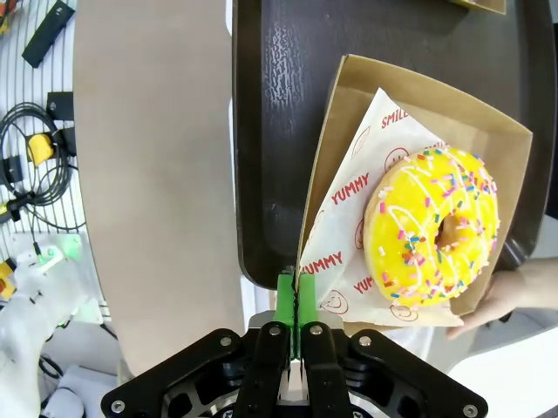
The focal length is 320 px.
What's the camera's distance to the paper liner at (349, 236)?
Approx. 6.4 in.
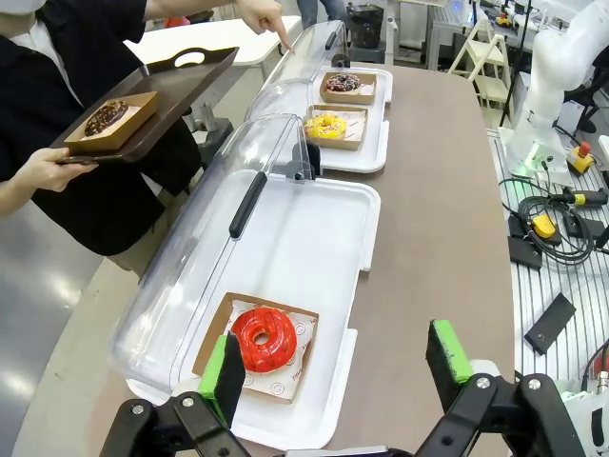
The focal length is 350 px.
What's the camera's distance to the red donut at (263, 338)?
Approx. 18.1 in.
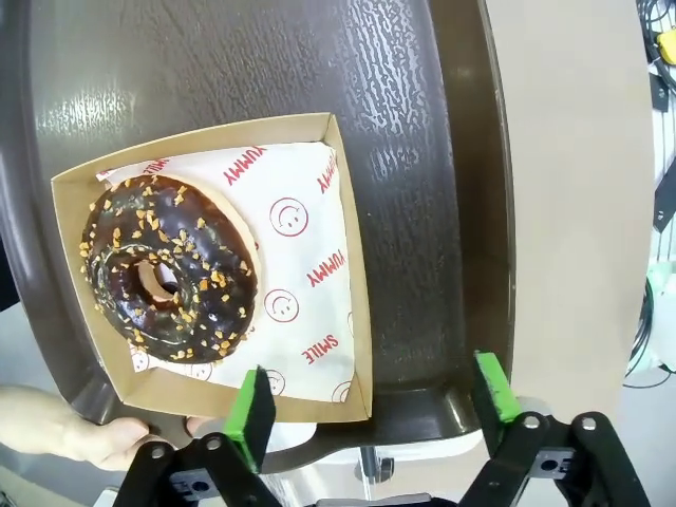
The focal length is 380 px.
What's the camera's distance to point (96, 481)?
Approx. 83.4 in.
